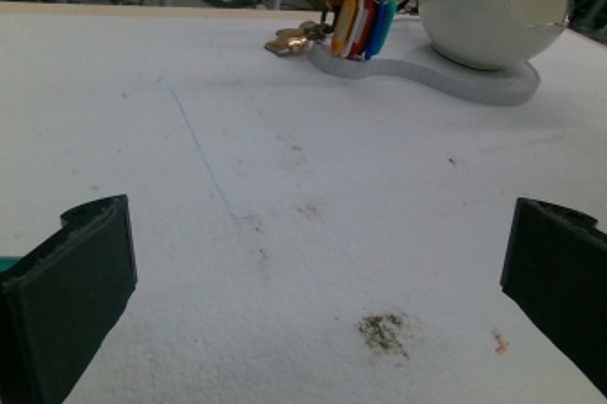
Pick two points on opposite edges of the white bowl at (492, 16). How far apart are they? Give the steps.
Real size ≈ 12.5 cm
Opposite edges: (424, 23), (566, 23)
Apparent size = 566 - 424 = 142 px
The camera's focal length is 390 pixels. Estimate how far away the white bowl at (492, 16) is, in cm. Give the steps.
Depth = focal length · real size / apparent size = 390 · 12.5 / 142 = 34.3 cm
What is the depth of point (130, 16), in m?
0.354
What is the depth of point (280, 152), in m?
0.248
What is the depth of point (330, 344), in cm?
16.1
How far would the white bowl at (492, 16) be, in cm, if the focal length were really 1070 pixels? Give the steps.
Depth = focal length · real size / apparent size = 1070 · 12.5 / 142 = 94.2 cm
